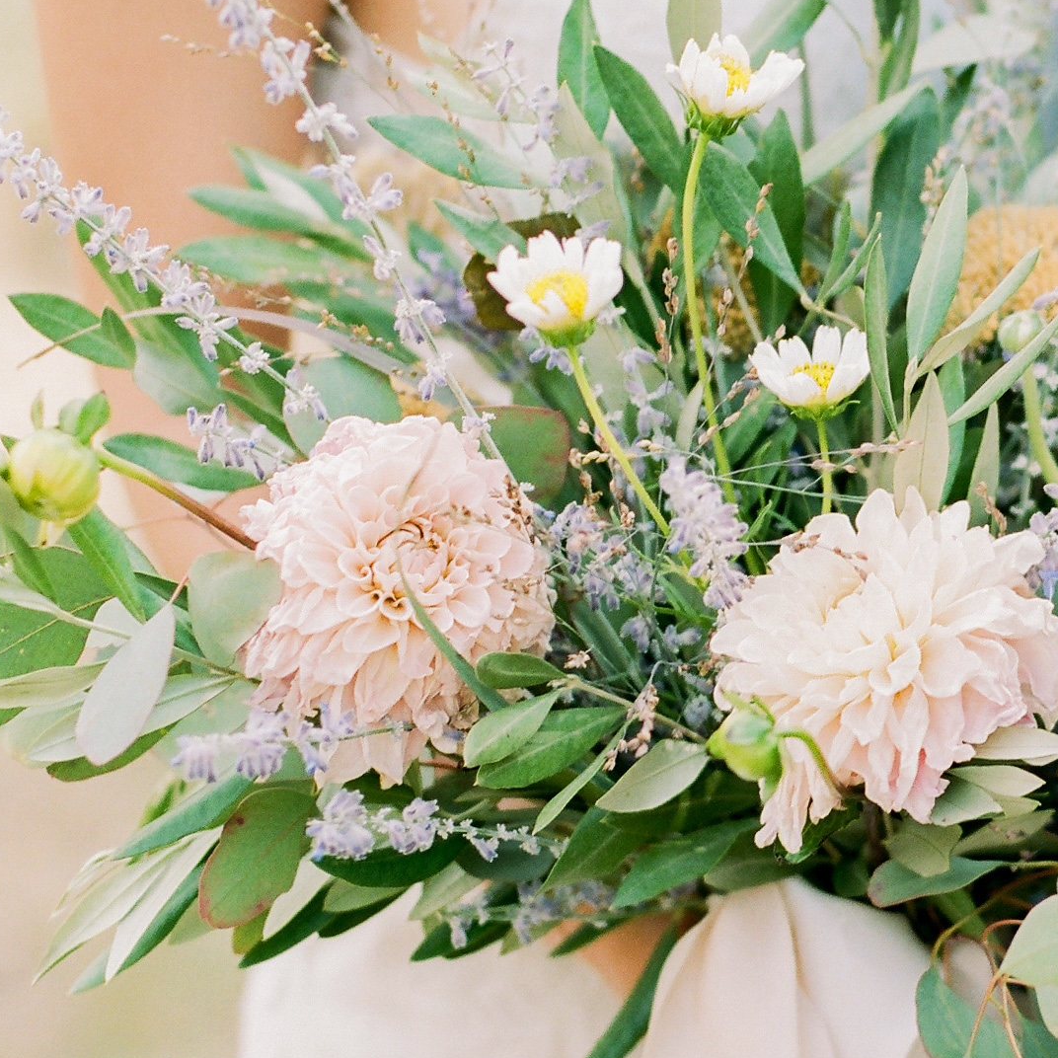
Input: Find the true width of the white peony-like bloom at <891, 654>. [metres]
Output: The real-world width of the white peony-like bloom at <891, 654> is close to 0.084 meters.
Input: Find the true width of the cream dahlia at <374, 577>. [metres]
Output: The real-world width of the cream dahlia at <374, 577> is close to 0.099 meters.
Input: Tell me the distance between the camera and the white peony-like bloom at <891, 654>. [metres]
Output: Measured from the camera, the white peony-like bloom at <891, 654> is 0.768 meters away.
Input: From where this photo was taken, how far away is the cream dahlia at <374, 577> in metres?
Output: The distance between the camera and the cream dahlia at <374, 577> comes out to 0.770 meters.
